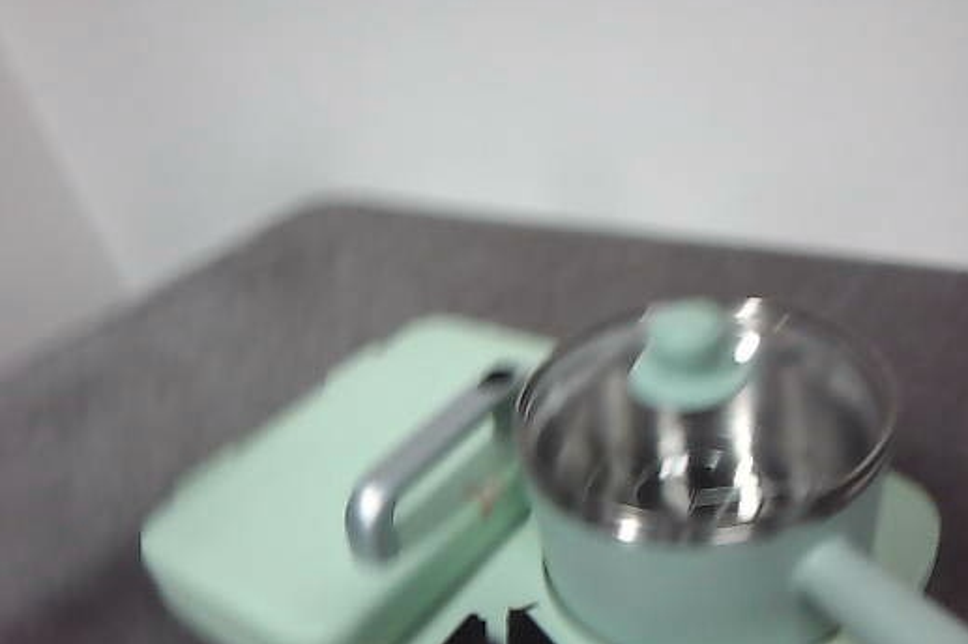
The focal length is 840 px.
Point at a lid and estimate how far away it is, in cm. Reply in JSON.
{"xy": [630, 422], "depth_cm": 41.9}
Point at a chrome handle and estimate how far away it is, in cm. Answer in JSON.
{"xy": [379, 489], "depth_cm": 39.3}
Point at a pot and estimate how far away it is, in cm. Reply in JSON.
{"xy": [699, 442], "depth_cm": 41.4}
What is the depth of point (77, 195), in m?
1.25
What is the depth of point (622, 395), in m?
0.42
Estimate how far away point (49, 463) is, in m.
0.70
